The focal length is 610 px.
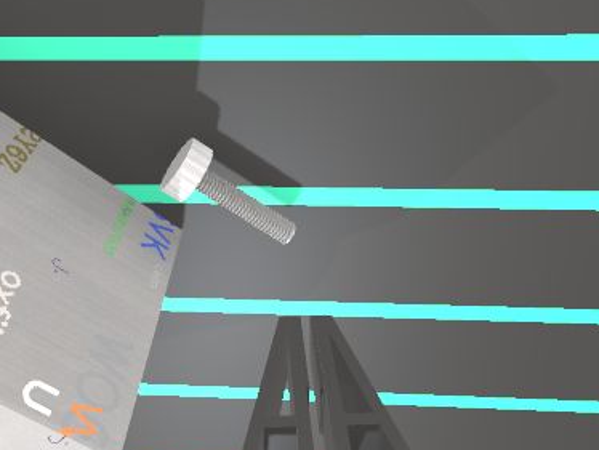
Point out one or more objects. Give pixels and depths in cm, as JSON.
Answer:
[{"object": "bolt", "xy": [236, 200], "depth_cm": 18.9}]

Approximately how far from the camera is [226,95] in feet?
0.592

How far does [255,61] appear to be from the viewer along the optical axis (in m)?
0.174

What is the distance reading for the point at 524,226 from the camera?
0.210 m

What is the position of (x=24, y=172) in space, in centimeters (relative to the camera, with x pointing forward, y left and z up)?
(17.5, 8.2, 1.6)

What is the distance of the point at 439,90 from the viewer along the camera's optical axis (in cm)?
17.9

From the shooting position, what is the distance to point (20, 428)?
0.136 meters

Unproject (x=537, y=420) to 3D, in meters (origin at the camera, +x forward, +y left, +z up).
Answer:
(0.273, -0.100, -0.082)

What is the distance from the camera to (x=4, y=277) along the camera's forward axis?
149 mm

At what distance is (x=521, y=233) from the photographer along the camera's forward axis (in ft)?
0.693

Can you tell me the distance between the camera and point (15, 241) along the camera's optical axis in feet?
0.518

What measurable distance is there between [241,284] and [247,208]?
0.046 metres
